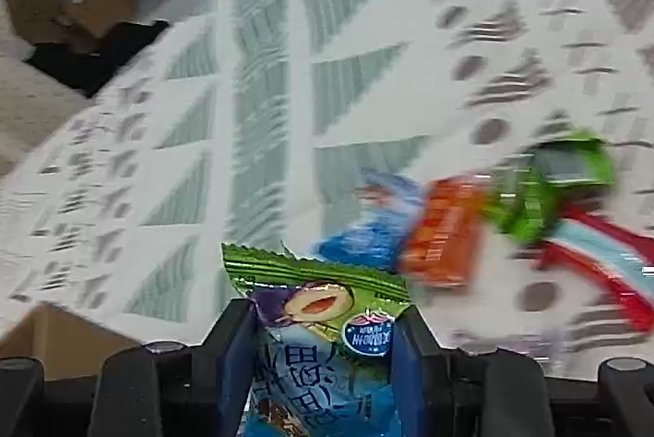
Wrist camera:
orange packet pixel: (444,242)
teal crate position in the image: no teal crate in this image
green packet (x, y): (554,182)
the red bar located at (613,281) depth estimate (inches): 9.2
